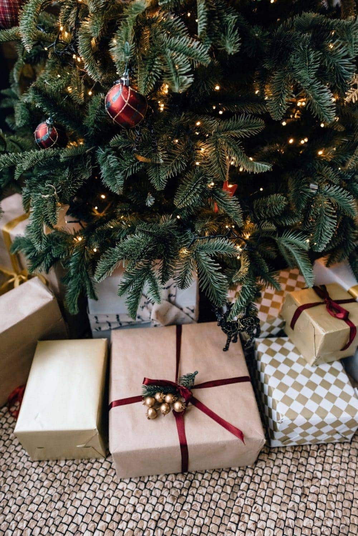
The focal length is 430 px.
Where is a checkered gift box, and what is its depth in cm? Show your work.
Pixel: (275, 301)
Edge pixels: (260, 336), (295, 268)
Apparent span = sqrt((295 - 260)^2 + (336 - 268)^2) = 76 px
Actual span ≈ 20.1 cm
Distance from the camera = focal length * actual span / apparent span = 430 * 20.1 / 76 = 113.7 cm
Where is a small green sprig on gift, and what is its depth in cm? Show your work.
Pixel: (170, 388)
Edge pixels: (141, 394), (194, 378)
Apparent span = sqrt((194 - 141)^2 + (394 - 378)^2) = 55 px
Actual span ≈ 11.9 cm
Distance from the camera = focal length * actual span / apparent span = 430 * 11.9 / 55 = 93.0 cm
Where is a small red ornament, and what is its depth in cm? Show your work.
Pixel: (125, 103)
Edge pixels: (117, 80), (134, 126)
Apparent span = sqrt((134 - 117)^2 + (126 - 80)^2) = 49 px
Actual span ≈ 7.9 cm
Distance from the camera = focal length * actual span / apparent span = 430 * 7.9 / 49 = 69.3 cm
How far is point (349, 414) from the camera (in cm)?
96.1
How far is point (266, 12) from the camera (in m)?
0.822
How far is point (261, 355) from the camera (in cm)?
105.4
